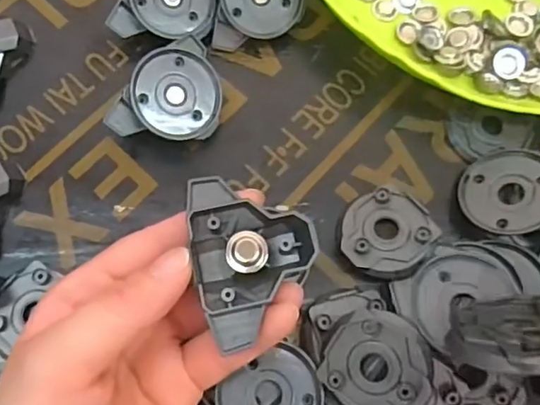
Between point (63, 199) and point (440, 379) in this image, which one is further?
point (63, 199)

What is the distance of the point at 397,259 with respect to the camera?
24.4cm

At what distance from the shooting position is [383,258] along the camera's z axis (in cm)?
24.5

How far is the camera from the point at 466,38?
282 mm

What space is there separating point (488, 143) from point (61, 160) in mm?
204

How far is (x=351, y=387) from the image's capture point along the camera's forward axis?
22.2 centimetres

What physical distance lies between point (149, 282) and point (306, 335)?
0.08m

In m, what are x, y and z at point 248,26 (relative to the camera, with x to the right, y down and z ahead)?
(-0.011, -0.088, 0.273)

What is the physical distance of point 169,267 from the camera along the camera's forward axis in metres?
0.18

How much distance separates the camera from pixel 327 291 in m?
0.25

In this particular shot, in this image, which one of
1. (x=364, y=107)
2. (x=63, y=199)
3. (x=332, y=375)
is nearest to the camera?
(x=332, y=375)

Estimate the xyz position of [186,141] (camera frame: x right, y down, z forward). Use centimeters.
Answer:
(-4.0, -2.9, 26.4)

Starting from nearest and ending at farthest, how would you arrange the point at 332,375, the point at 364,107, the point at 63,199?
the point at 332,375
the point at 63,199
the point at 364,107

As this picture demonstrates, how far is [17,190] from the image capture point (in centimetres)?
24.7

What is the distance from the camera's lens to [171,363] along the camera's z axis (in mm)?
204

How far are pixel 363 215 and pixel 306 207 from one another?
0.085ft

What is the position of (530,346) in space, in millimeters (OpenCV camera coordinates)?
(75, 41, 168)

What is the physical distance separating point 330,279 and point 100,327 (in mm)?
116

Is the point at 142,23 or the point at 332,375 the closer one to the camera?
the point at 332,375

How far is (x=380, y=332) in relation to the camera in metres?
0.22

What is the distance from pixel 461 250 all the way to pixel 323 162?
0.239ft

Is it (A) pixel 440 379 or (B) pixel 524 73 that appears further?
(B) pixel 524 73

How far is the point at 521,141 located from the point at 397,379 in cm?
13.6
